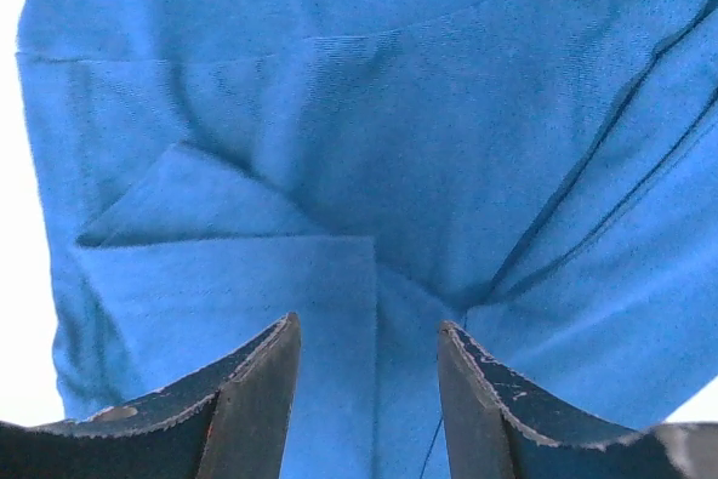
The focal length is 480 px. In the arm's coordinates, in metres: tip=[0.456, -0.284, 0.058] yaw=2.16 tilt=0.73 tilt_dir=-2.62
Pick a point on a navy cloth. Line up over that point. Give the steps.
Navy cloth: pixel (531, 164)
Going straight down, the gripper lands at: (366, 307)
Gap right in the image ≈ 0.062 m
Gap up in the image ≈ 0.053 m
Image right, in the arm's axes = (cos(yaw), sin(yaw)) = (cos(2.16), sin(2.16)) = (-0.556, 0.831)
Image up, in the arm's axes = (-sin(yaw), cos(yaw)) = (-0.831, -0.556)
Move = gap right × image right + gap up × image up = 0.062 × (-0.556, 0.831) + 0.053 × (-0.831, -0.556) = (-0.079, 0.022) m
New position = tip + move = (0.456, -0.284) + (-0.079, 0.022) = (0.377, -0.262) m
Length of the move = √((-0.079)² + 0.022²) = 0.082 m
Lined up to begin with (within 0.02 m)? 0.082 ≥ 0.02, so no
